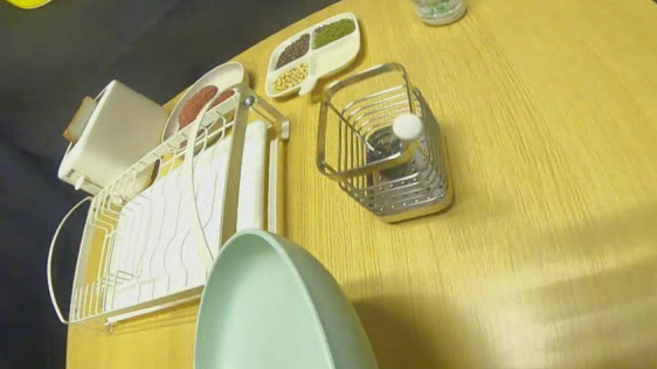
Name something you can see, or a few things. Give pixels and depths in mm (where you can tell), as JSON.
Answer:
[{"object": "wire basket", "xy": [387, 151]}, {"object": "pale green plate", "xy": [270, 338], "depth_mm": 203}, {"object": "white dish rack", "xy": [166, 221], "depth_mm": 507}]

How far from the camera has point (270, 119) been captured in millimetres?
491

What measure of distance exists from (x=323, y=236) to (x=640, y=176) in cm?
27.3

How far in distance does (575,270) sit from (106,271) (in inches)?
26.49

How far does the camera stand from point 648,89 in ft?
0.769

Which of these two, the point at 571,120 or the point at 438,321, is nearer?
the point at 438,321

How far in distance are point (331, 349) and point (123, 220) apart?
2.052ft

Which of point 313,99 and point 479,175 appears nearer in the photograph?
point 479,175

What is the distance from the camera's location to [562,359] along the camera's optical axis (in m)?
0.175

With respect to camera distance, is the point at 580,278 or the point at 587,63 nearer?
the point at 580,278

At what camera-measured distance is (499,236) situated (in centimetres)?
24.8

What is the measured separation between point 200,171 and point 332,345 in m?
0.451

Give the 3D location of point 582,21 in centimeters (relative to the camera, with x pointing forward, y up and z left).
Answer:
(31.6, 22.0, -26.4)

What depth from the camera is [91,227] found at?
574 millimetres

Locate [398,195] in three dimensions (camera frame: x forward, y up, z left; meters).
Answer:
(0.282, -0.009, -0.052)

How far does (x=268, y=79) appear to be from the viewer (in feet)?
1.801

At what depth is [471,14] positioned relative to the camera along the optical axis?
1.371ft

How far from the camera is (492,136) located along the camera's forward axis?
0.302 meters
